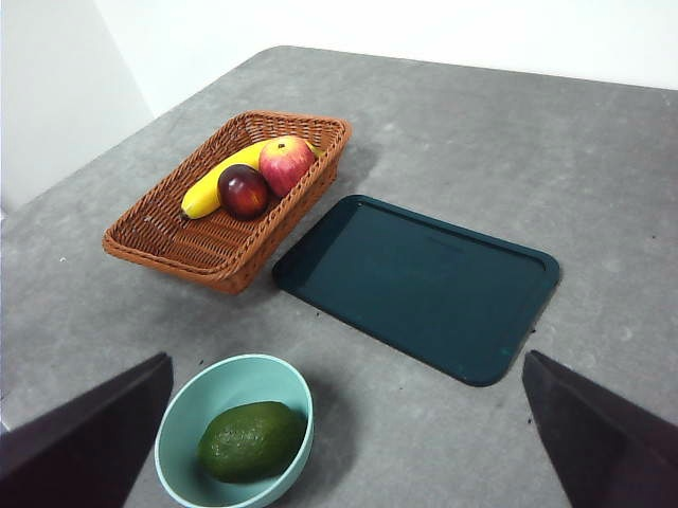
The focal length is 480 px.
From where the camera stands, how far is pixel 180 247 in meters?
0.58

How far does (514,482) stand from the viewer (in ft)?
1.13

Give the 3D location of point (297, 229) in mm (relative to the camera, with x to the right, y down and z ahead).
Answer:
(-62, -29, 583)

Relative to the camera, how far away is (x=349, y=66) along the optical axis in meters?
0.88

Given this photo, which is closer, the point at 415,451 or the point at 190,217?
the point at 415,451

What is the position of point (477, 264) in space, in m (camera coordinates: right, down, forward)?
(0.132, 0.012, 0.488)

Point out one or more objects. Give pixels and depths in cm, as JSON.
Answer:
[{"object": "red-orange fruit", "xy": [286, 165], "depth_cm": 56.7}, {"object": "banana", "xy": [201, 197], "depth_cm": 59.2}, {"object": "dark tray", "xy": [418, 285], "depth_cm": 48.2}, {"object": "dark maroon fruit", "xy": [244, 191], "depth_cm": 56.5}]

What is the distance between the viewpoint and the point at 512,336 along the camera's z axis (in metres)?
0.42

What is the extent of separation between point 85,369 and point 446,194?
440mm

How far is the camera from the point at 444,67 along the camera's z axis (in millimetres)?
807

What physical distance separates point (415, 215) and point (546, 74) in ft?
1.20

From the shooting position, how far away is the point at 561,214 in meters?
0.52

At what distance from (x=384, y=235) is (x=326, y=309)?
0.386 ft

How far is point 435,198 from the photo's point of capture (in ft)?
1.89

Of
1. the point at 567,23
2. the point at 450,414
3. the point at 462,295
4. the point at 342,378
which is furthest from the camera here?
the point at 567,23

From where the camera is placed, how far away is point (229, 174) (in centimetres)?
56.9

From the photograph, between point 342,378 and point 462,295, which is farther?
point 462,295

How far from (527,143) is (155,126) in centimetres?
61.8
